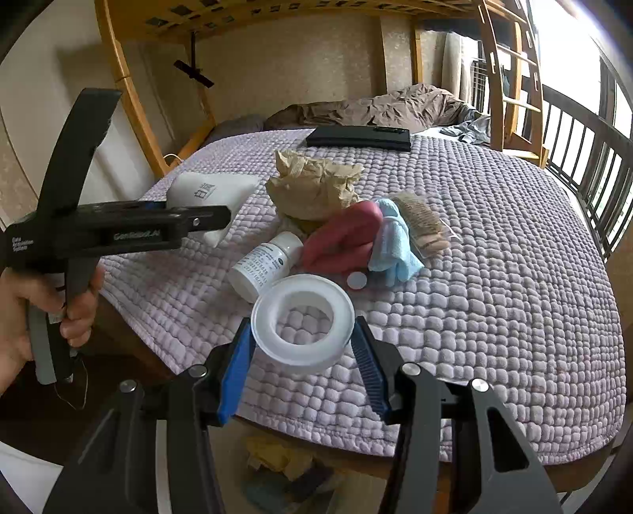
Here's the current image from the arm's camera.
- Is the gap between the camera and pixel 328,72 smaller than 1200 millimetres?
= Nope
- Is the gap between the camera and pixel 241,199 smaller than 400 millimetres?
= Yep
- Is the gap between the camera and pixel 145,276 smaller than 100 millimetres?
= Nope
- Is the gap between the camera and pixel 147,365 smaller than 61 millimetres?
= Nope
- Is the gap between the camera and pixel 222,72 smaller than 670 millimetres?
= Nope
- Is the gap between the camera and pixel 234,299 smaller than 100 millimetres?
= Nope
